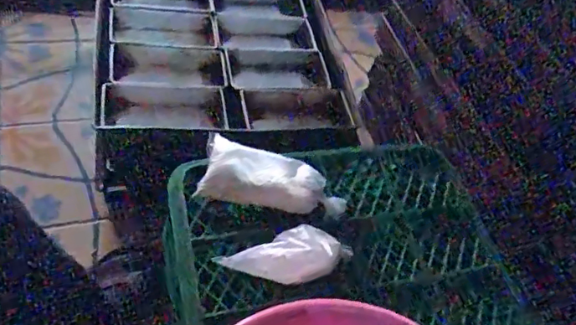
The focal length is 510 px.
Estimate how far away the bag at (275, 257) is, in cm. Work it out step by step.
Opposite edges: (212, 260), (352, 252)
True size ≈ 15.9 cm
Size in the image = √((352 − 212)² + (260 − 252)²) = 140 px
Depth = focal length × true size / size in the image = 510 × 15.9 / 140 = 57.9 cm
